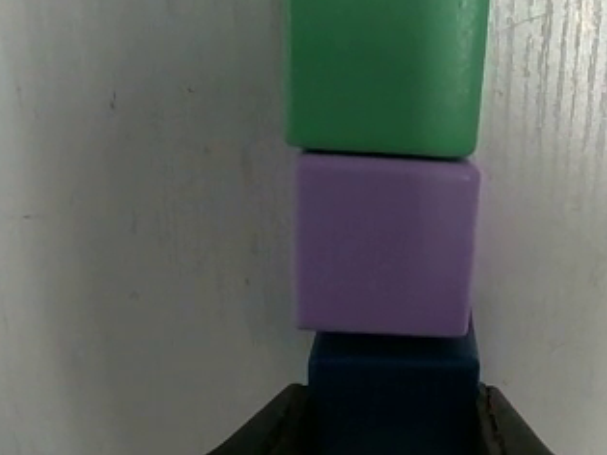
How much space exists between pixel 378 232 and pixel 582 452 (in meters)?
0.081

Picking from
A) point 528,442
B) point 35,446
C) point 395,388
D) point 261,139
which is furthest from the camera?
point 35,446

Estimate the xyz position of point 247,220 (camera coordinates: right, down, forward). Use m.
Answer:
(-0.011, -0.001, 0.155)

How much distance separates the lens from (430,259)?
12.1 cm

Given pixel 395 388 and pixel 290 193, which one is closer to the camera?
pixel 395 388

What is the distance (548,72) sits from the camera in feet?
0.455

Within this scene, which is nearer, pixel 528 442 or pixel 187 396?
pixel 528 442

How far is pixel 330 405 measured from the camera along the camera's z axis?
131mm

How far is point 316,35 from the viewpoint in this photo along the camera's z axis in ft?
0.375

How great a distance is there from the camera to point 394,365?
0.127 meters

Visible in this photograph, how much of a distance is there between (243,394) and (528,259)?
0.224ft

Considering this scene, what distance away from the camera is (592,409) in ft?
0.513

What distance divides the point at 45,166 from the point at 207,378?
5.3cm

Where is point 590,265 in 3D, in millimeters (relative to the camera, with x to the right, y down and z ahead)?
(58, 7, 147)

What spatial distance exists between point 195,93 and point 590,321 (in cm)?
9.1

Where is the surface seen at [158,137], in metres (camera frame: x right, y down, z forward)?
(-0.027, -0.017, 0.153)

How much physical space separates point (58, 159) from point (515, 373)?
0.102m

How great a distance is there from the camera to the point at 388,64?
11.4cm

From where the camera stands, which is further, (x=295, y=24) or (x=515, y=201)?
(x=515, y=201)

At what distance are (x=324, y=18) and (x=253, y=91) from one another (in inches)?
1.44

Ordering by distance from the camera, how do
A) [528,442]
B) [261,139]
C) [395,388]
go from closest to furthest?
1. [528,442]
2. [395,388]
3. [261,139]

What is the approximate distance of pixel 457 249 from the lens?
0.393ft

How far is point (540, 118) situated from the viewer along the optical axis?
141 mm
